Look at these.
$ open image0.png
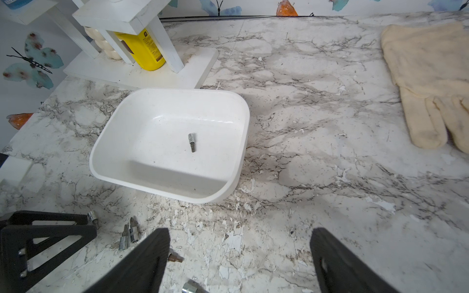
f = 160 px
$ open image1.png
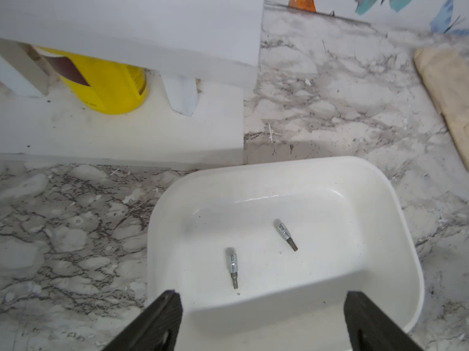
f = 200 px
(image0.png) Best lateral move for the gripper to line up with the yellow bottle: left.
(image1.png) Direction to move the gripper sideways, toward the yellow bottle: left.
